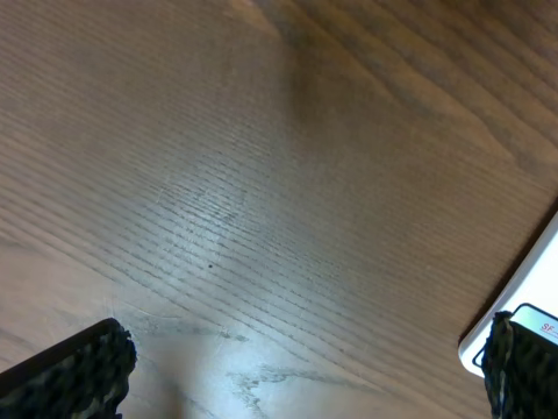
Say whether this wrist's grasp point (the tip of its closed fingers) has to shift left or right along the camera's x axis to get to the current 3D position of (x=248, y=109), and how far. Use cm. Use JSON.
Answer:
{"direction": "left", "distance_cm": 2.4}

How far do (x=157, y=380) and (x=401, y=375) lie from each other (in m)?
0.170

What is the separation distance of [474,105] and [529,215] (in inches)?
3.15

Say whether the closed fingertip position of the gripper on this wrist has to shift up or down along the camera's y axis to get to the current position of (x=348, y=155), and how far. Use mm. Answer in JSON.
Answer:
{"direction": "up", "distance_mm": 66}

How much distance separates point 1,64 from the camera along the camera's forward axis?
224 millimetres

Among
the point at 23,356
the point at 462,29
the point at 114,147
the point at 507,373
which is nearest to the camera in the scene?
the point at 507,373

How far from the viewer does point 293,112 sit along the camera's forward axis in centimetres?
22.1

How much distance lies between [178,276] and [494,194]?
20.7 centimetres

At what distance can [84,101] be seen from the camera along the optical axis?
226 mm

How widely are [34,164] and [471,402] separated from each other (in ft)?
1.085

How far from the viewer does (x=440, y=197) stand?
22.7 centimetres

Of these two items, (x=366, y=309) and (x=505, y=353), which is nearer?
(x=505, y=353)

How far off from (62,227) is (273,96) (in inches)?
6.07

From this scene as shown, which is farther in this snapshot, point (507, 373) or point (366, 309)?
point (366, 309)

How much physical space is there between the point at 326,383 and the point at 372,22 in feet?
0.768

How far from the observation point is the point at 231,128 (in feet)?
0.738

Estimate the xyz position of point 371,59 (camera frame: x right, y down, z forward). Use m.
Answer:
(0.053, -0.085, 0.212)

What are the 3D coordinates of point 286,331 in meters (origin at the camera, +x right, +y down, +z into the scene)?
(0.006, 0.082, 0.254)

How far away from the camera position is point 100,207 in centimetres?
24.0

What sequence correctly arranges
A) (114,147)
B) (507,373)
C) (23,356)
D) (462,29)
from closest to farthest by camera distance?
(507,373), (462,29), (114,147), (23,356)

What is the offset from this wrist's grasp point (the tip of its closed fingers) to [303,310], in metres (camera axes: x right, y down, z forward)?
(0.010, 0.033, 0.154)

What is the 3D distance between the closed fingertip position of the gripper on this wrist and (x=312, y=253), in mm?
146

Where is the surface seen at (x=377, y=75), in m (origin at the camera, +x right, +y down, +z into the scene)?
(0.057, -0.077, 0.213)

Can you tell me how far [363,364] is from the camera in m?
0.257

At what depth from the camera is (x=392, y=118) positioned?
218 millimetres

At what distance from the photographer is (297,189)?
0.231 m

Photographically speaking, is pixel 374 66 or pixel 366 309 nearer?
pixel 374 66
